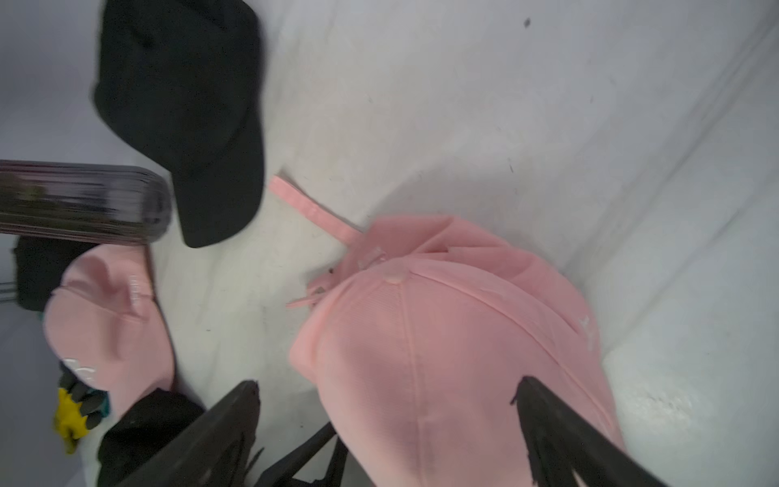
Approach-axis distance from fingertips to the pink strap at pixel (280, 186), please. Tell me briefly.

218 millimeters forward.

Approach-axis distance from fingertips to the black fabric at pixel (177, 100), please. Tell me briefly.

222 millimeters forward.

Is the black fabric at pixel (177, 100) leftward or rightward of the gripper? Tell me briefly.

Hmm, left.

Left or right: where is the pink strap at pixel (280, 186) relative to the jaws? Tell me briefly.

That's left.

